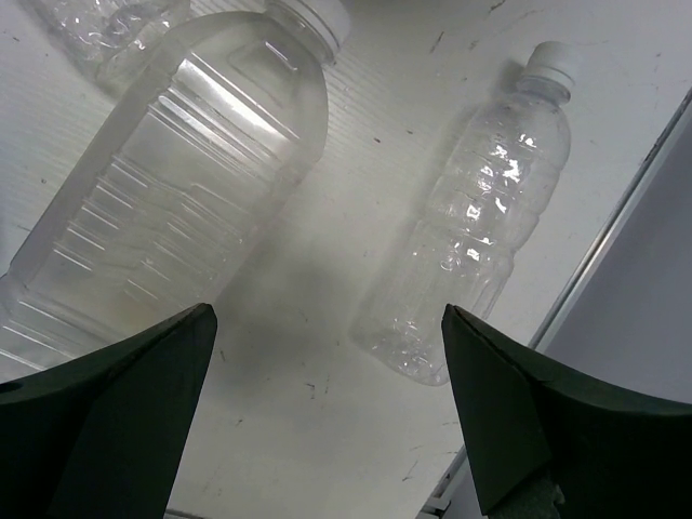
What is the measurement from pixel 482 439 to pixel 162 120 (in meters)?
0.16

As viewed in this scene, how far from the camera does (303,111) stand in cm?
18.5

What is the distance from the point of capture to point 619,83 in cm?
29.1

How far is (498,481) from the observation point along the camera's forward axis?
3.80 inches

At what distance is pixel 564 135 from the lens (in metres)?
0.28

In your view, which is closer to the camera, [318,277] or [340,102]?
[340,102]

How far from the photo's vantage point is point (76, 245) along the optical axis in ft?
0.56

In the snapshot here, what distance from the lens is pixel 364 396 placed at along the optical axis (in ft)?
1.04

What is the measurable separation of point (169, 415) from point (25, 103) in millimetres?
203

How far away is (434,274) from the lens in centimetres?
30.1

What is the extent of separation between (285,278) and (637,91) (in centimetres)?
27.9

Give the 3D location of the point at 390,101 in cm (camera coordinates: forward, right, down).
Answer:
(26.0, 2.7, -10.1)

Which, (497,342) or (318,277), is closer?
(497,342)

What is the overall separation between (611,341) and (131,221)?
354 millimetres

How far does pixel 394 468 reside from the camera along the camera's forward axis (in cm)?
34.6

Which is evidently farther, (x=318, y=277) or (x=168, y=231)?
(x=318, y=277)

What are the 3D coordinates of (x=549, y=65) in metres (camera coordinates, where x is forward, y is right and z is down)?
(0.248, 0.120, -0.119)
